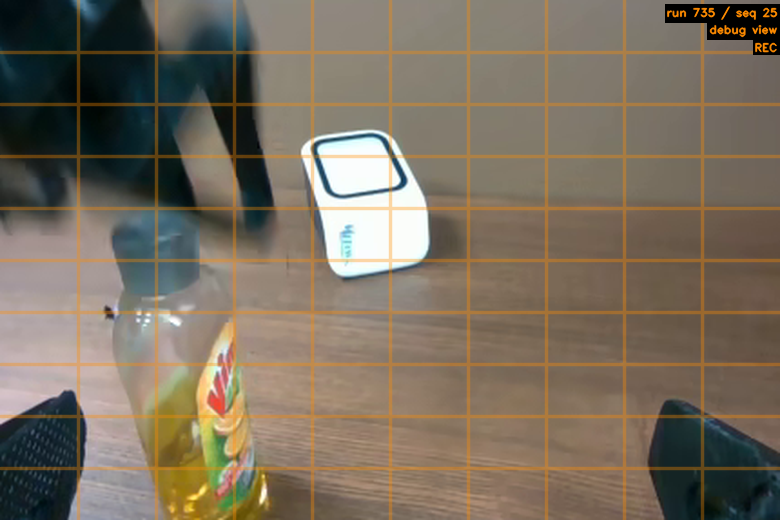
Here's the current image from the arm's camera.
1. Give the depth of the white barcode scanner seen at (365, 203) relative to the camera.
In camera coordinates, the white barcode scanner seen at (365, 203) has a depth of 0.481 m.
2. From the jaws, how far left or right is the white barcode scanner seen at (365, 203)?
The off-center distance of the white barcode scanner seen at (365, 203) from the gripper centerline is 0.005 m left.
